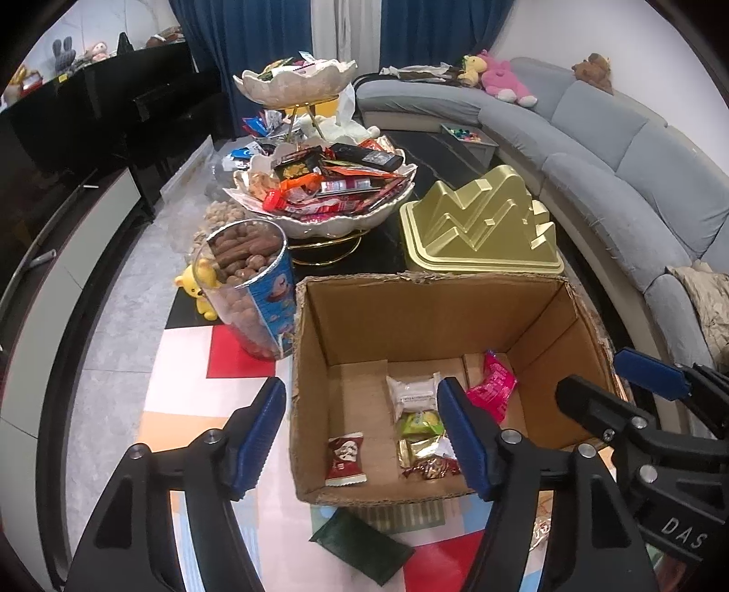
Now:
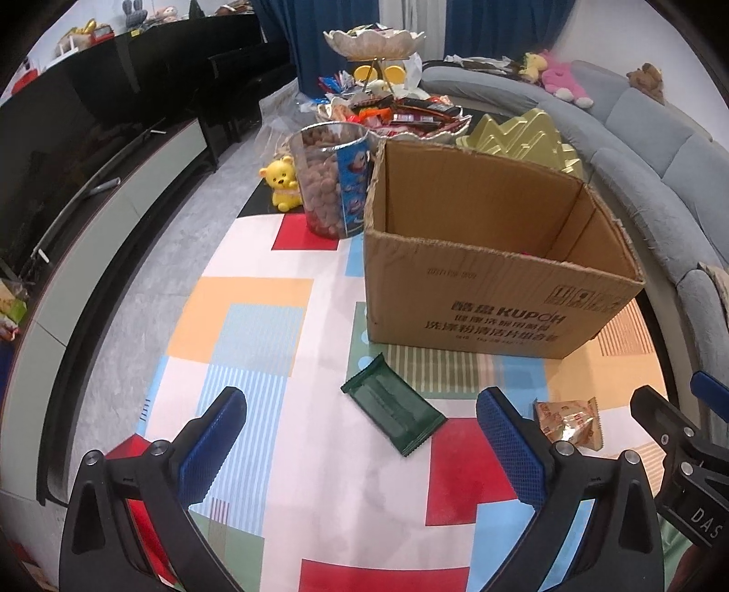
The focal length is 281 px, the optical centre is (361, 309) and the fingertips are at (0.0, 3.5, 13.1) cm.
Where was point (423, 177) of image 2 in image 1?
[360, 313]
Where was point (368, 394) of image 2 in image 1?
[336, 544]
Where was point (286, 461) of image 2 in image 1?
out of view
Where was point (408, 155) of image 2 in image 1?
[338, 294]
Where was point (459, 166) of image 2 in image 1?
[408, 296]
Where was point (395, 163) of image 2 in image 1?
[323, 305]
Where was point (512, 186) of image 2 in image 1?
[476, 303]
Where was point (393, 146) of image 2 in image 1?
[316, 287]
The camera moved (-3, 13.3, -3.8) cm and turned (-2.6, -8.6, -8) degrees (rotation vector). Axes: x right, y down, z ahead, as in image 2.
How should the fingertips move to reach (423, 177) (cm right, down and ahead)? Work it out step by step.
Same point in image 1: (360, 313)
Lens distortion: too large to triangulate
Depth by eye ≈ 26.6 cm
Right of the camera ≈ 6.5 cm
Down from the camera ≈ -13.8 cm
Offset = (right, down, depth) - fingertips = (6.5, -13.8, 26.6) - (0.0, 3.5, 13.1) = (6.5, -17.3, 13.5) cm
Would the fingertips close on that exact spot? no
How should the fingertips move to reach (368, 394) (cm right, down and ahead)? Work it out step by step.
Same point in image 1: (336, 544)
Lens distortion: too large to triangulate
Depth by eye ≈ 25.2 cm
Right of the camera ≈ 0.7 cm
Down from the camera ≈ 7.9 cm
Offset = (right, down, depth) - fingertips = (0.7, 7.9, 25.2) - (0.0, 3.5, 13.1) = (0.7, 4.4, 12.1) cm
Would the fingertips close on that exact spot? no
